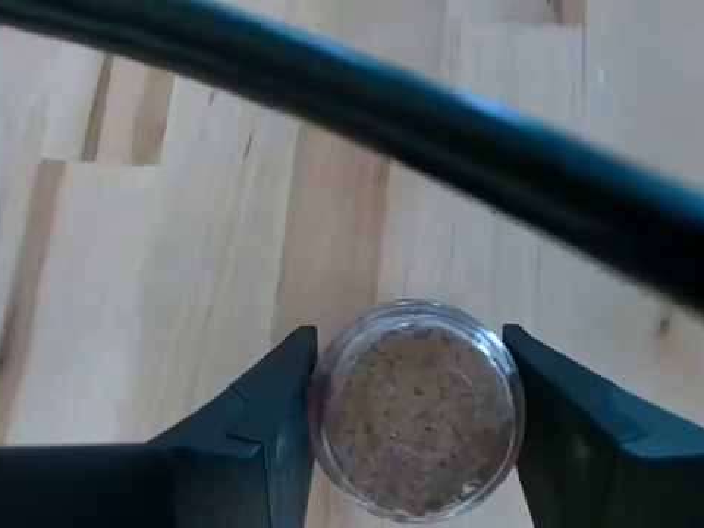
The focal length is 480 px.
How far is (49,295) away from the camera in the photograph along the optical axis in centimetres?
15.1

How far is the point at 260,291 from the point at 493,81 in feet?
0.317

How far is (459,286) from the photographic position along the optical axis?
13.8cm

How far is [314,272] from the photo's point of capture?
14.3cm

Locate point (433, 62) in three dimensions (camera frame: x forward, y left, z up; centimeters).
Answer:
(15.0, -2.6, 6.4)

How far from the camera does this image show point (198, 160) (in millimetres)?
154

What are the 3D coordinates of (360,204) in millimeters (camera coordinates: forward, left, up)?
(145, -3, 18)

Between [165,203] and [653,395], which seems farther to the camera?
[165,203]

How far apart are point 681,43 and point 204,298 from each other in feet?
0.542

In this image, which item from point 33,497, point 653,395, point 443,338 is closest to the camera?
point 33,497

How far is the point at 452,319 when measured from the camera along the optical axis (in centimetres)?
8.4

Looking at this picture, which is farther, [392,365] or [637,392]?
[637,392]

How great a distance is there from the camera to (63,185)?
0.157m

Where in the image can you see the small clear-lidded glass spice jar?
(417, 407)

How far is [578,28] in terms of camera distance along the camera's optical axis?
0.147m

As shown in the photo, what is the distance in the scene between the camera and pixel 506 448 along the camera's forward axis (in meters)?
0.080

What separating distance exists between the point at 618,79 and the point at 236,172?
0.397 ft

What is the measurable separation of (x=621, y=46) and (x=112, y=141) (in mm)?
165
